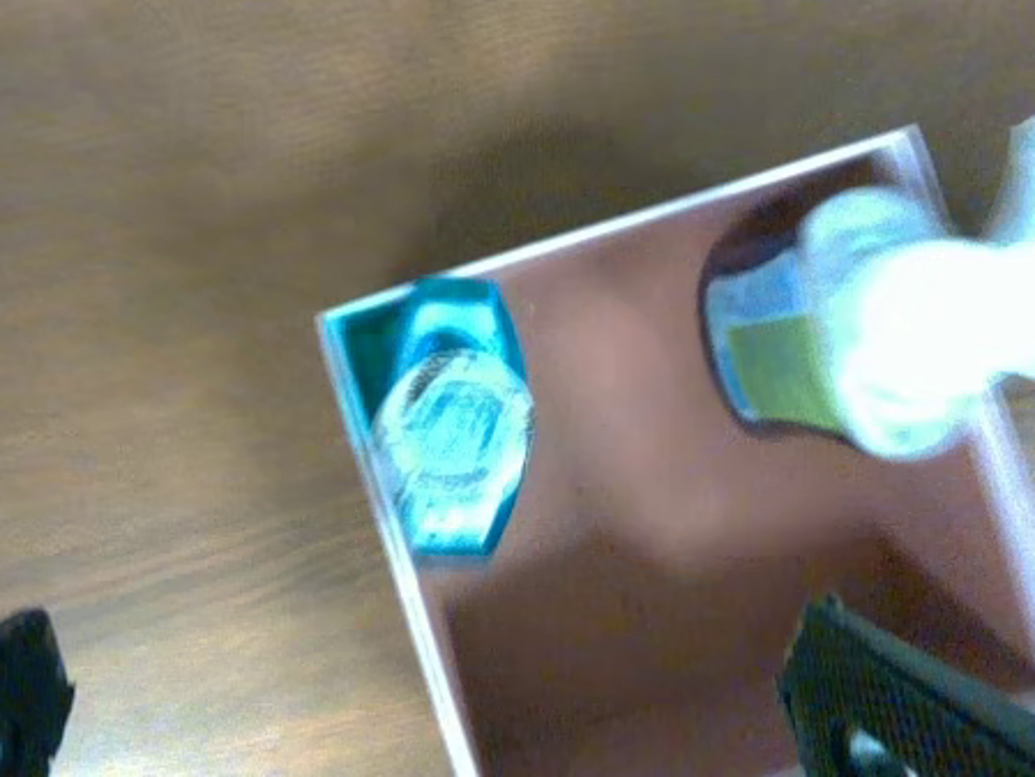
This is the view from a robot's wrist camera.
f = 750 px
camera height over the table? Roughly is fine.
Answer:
Approximately 33 cm.
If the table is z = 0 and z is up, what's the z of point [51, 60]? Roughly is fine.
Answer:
Approximately 0 cm.
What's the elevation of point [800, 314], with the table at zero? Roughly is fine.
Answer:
Approximately 10 cm.
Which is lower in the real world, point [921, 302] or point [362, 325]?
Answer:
Point [362, 325].
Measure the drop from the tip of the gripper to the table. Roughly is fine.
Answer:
Approximately 24 cm.
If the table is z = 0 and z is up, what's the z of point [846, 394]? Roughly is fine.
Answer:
Approximately 10 cm.
